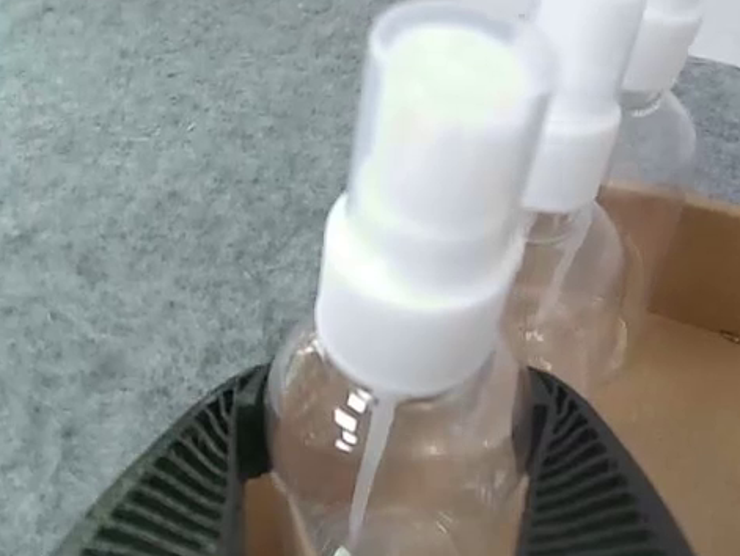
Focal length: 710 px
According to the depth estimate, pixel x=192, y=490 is 10 cm from the camera.
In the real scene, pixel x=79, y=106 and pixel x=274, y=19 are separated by 11 cm, point to point.
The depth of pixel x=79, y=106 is 34 cm.
